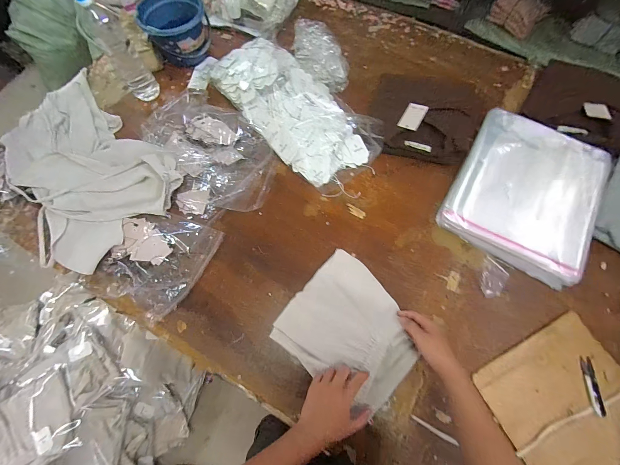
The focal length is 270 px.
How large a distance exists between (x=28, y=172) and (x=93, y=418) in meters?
0.815

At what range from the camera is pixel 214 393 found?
1.167 m

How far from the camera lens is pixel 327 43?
731mm

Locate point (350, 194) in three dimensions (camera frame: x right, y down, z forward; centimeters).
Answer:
(10.7, -10.2, 70.1)

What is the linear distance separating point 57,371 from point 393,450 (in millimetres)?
1132

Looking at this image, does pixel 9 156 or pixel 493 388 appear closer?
pixel 493 388

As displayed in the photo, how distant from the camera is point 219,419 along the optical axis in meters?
1.150

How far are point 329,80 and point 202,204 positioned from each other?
52.4 centimetres

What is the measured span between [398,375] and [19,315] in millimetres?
1697

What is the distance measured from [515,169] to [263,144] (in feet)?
2.109

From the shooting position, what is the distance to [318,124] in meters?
0.704

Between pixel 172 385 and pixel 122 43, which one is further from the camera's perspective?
pixel 172 385

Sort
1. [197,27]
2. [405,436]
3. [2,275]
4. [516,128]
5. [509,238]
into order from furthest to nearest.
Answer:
[2,275], [197,27], [516,128], [509,238], [405,436]

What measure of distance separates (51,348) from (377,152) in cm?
135.2

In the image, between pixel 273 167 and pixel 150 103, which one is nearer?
pixel 273 167

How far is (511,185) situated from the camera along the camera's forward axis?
25.20 inches

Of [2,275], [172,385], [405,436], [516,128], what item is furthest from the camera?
[2,275]

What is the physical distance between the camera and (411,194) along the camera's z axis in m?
0.690

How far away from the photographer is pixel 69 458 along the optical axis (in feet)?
2.814

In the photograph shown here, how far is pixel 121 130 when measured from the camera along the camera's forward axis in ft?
2.557

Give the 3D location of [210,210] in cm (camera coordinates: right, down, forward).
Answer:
(-25.5, -5.7, 68.2)

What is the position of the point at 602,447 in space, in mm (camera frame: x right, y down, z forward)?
(552, 404, 500)

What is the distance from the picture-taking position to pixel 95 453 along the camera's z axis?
2.914ft
